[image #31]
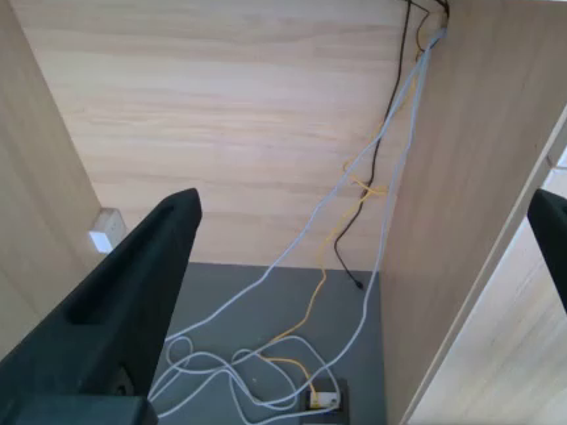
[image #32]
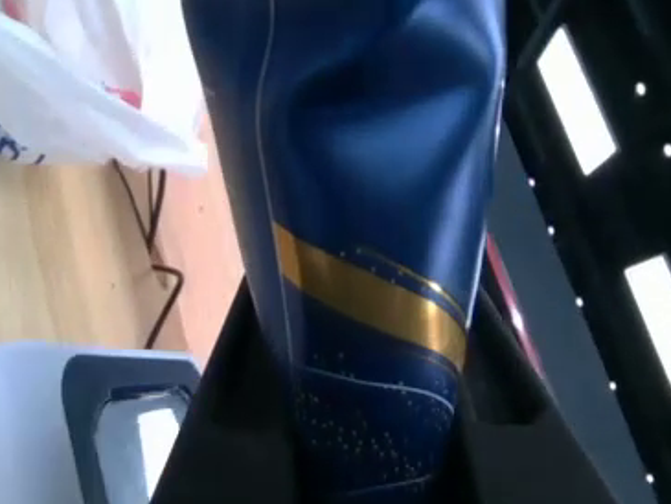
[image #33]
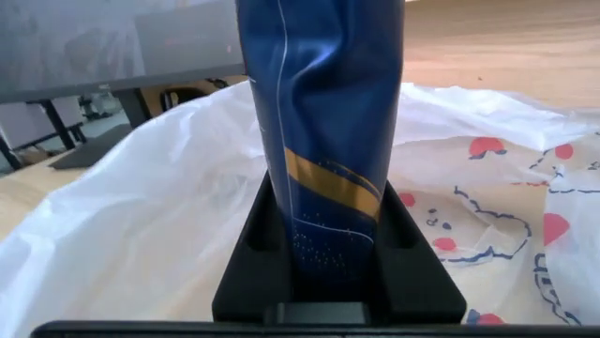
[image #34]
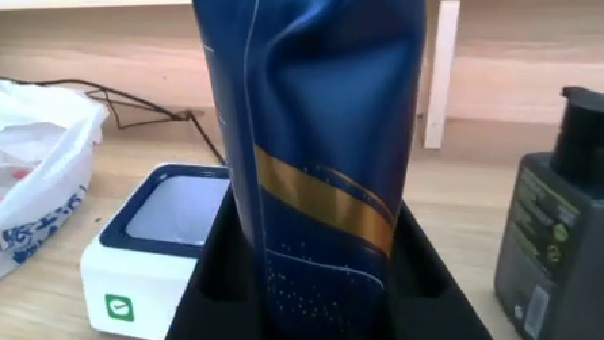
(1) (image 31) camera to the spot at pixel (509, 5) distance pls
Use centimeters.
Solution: 44.7
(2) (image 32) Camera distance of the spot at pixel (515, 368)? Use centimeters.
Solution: 9.0
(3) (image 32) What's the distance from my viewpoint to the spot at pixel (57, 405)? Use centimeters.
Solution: 11.8
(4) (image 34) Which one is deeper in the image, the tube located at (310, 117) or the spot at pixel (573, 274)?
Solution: spot at pixel (573, 274)
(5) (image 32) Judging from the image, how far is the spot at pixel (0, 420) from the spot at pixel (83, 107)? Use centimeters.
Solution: 14.0
